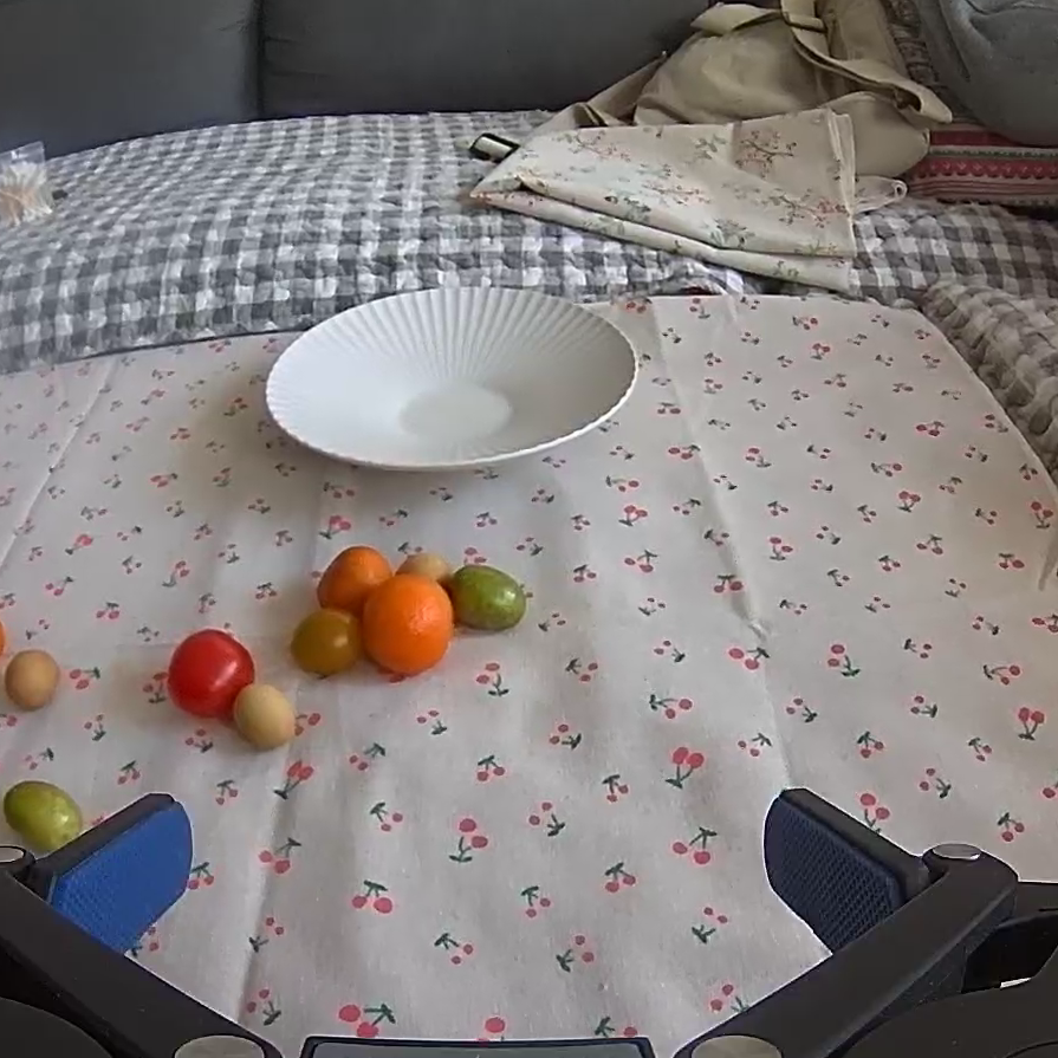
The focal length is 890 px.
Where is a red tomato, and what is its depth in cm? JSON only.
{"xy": [213, 664], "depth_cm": 35.4}
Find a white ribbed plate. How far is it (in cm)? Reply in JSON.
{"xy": [435, 376], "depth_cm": 54.7}
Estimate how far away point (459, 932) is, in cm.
28.5
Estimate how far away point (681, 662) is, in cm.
36.7
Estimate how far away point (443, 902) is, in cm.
29.4
